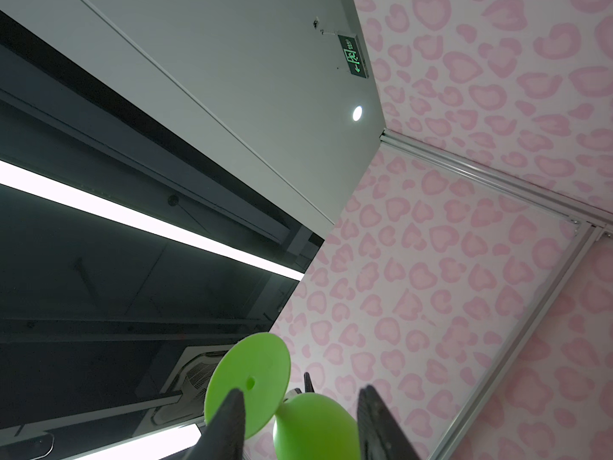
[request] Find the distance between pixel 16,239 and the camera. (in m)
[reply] 1.87
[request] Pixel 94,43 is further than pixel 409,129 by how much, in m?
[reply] 0.31
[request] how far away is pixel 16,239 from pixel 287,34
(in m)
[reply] 2.18
